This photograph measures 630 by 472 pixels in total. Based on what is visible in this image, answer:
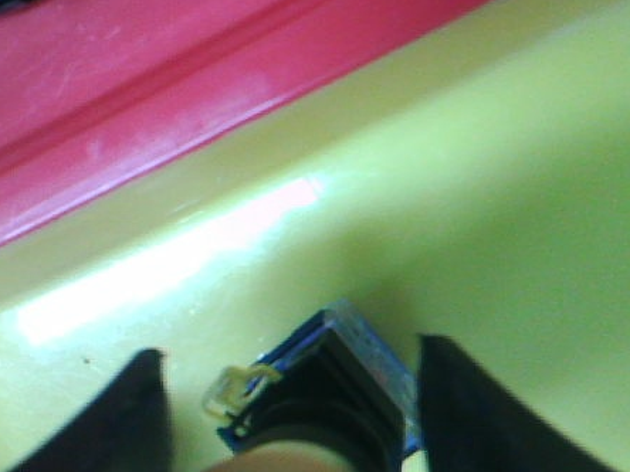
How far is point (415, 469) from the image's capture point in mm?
104

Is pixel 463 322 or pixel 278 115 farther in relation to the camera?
pixel 463 322

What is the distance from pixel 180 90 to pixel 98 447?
7.5cm

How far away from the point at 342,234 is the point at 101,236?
0.186 feet

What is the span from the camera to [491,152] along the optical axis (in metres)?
0.161

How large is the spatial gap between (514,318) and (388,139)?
0.051m

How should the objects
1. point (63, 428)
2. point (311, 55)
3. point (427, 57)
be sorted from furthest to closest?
point (427, 57) → point (311, 55) → point (63, 428)

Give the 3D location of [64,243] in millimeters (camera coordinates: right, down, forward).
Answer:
(-56, 2, 154)

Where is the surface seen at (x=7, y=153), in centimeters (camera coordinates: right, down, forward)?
(-7.5, -2.0, 16.9)

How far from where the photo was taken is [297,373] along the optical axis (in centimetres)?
14.0

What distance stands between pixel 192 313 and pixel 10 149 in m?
0.061

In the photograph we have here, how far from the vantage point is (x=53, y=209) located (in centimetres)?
14.3

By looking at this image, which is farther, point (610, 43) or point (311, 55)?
point (610, 43)

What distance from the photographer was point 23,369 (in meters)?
0.183

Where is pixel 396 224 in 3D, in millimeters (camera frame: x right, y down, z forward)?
(19, -3, 166)

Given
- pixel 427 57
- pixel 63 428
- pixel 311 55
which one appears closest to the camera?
pixel 63 428

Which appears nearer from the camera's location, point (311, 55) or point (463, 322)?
point (311, 55)

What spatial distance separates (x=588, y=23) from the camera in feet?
0.500

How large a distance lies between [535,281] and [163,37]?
10.4 cm

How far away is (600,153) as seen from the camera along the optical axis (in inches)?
6.23

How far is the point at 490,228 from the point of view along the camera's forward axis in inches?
6.45

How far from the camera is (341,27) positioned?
130 mm

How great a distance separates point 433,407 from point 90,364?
11.5 centimetres
